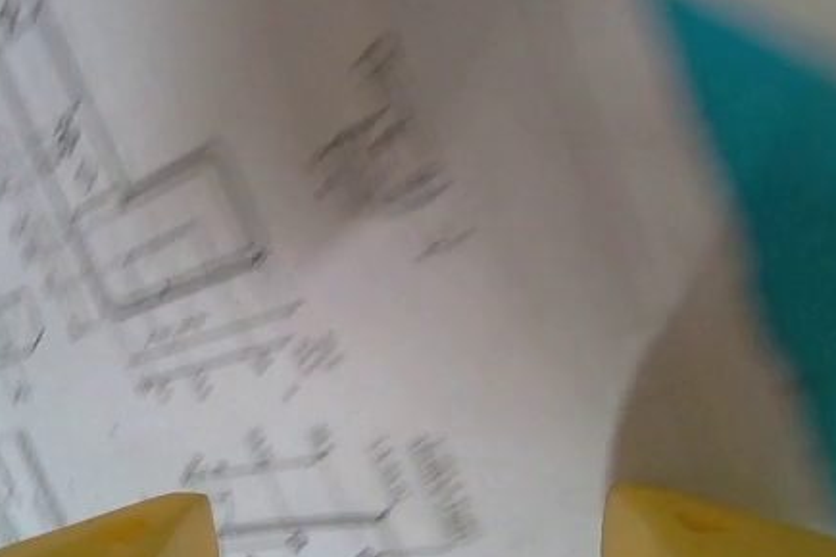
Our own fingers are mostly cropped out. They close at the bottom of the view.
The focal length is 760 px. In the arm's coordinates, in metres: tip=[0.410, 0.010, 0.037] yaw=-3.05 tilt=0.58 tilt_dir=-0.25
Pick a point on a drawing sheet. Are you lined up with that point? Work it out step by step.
Drawing sheet: at (233, 160)
Where the gripper would land: (493, 439)
Gap right in the image ≈ -0.046 m
Gap up in the image ≈ 0.040 m
Image right, in the arm's axes = (cos(yaw), sin(yaw)) = (cos(-3.05), sin(-3.05)) = (-0.996, -0.091)
Image up, in the arm's axes = (-sin(yaw), cos(yaw)) = (0.091, -0.996)
Move = gap right × image right + gap up × image up = -0.046 × (-0.996, -0.091) + 0.040 × (0.091, -0.996) = (0.049, -0.036) m
Target = tip + move = (0.410, 0.010) + (0.049, -0.036) = (0.459, -0.026) m
Length of the move = √(0.049² + (-0.036)²) = 0.061 m
Lined up (within 0.02 m)? 0.061 ≥ 0.02, so no
